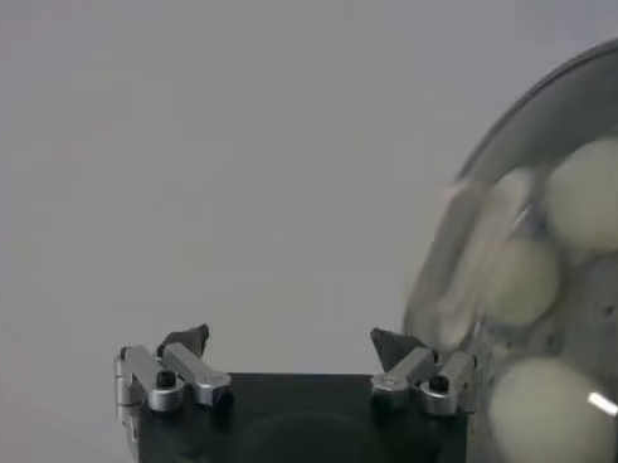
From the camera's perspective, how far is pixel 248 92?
53.1 cm

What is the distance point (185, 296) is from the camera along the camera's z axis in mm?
583

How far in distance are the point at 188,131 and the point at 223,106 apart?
0.057m

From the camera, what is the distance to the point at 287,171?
1.836 feet

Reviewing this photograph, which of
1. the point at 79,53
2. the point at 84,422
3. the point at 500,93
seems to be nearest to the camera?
the point at 79,53

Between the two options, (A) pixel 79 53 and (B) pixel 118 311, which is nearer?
(A) pixel 79 53

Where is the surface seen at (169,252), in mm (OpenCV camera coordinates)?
(-197, 29, 567)

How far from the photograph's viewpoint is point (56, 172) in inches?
20.73

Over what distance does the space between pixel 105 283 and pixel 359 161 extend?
1.295ft

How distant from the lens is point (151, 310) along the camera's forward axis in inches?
22.90

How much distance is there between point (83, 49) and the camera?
500mm

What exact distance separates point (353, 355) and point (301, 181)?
0.269m

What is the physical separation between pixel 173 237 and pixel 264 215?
5.17 inches

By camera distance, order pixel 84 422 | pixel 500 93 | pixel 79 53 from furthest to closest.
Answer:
pixel 84 422 → pixel 500 93 → pixel 79 53

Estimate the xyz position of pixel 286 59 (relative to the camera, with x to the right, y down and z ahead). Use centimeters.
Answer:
(-3.0, -21.9, 52.7)

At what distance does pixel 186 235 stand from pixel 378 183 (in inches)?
10.75

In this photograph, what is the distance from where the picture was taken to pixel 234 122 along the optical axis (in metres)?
0.538

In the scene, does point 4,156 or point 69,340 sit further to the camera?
point 69,340

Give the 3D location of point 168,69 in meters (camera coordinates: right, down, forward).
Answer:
(-0.181, -0.207, 0.516)

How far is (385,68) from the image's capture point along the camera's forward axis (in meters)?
0.543

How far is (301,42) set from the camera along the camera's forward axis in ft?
1.722

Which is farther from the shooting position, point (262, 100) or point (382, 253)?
point (382, 253)

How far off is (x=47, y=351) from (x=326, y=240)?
1.449 feet
